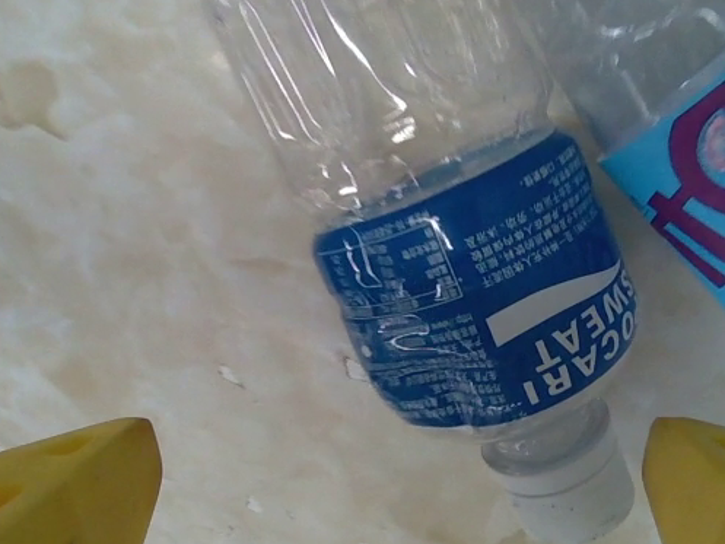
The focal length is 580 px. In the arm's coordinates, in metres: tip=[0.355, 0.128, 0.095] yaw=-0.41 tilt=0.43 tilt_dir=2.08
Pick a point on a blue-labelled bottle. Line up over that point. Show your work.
Blue-labelled bottle: at (471, 312)
Spot straight below the gripper: (440, 386)
Gap right in the image ≈ 0.007 m
Gap up in the image ≈ 0.017 m
Image right, in the arm's axes = (cos(yaw), sin(yaw)) = (cos(-0.41), sin(-0.41)) = (0.917, -0.399)
Image up, in the arm's axes = (-sin(yaw), cos(yaw)) = (0.399, 0.917)
Move = gap right × image right + gap up × image up = 0.007 × (0.917, -0.399) + 0.017 × (0.399, 0.917) = (0.013, 0.013) m
New position = tip + move = (0.355, 0.128) + (0.013, 0.013) = (0.368, 0.141) m
Distance to move = √(0.013² + 0.013²) = 0.018 m
Lined up before moving (within 0.02 m)? 0.018 < 0.02, so yes
